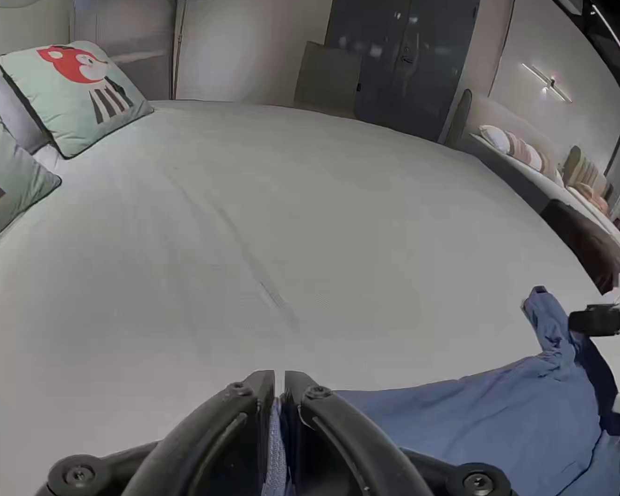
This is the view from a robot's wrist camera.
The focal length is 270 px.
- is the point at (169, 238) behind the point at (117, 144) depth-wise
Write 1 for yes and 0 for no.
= 0
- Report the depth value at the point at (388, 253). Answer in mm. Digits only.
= 359
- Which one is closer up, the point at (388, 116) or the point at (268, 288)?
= point at (268, 288)
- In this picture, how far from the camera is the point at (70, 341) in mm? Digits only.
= 165
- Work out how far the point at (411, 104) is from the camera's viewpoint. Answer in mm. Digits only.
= 2414
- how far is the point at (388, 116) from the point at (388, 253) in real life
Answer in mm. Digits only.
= 2639
